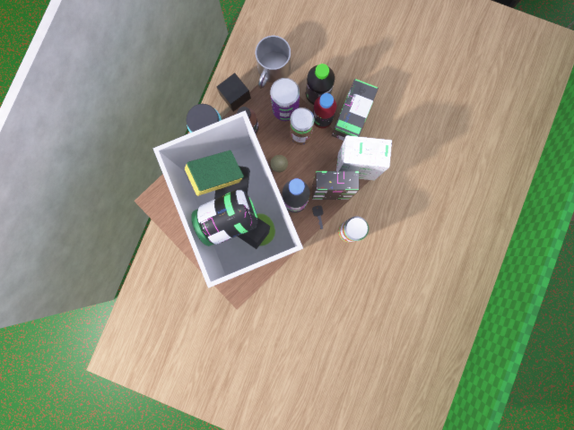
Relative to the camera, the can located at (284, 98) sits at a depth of 39 inches.
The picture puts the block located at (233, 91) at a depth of 42 inches.
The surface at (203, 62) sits 71 inches from the camera.
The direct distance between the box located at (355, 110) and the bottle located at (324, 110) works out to 3 inches.
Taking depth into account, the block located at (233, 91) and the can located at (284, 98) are 6 inches apart.
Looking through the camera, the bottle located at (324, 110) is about 40 inches away.
